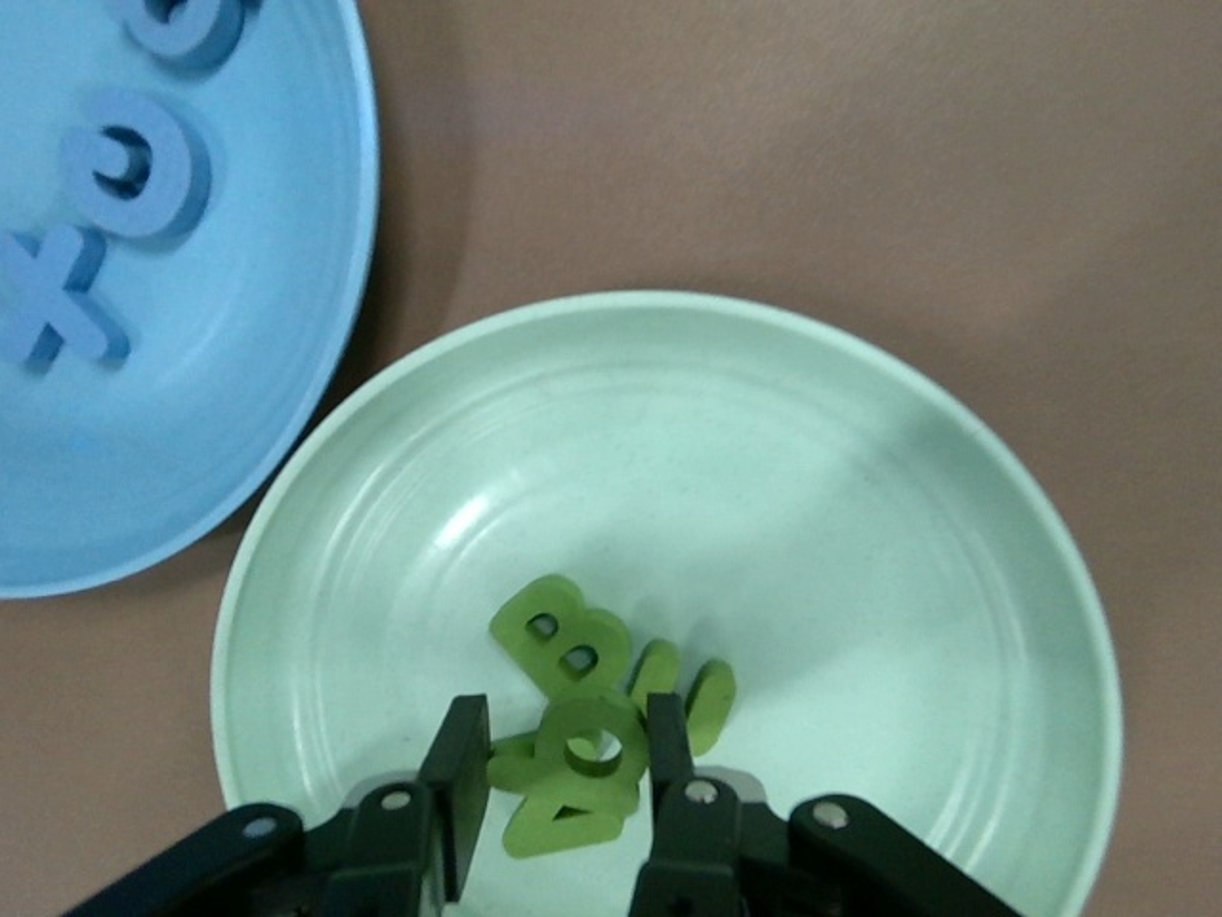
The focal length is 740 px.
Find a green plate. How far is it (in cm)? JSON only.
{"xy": [745, 478], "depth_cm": 17.4}
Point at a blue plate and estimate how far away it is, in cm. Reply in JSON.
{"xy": [128, 457], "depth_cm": 18.6}
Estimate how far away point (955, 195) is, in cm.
16.4
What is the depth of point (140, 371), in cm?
18.3
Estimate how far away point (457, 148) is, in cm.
17.3
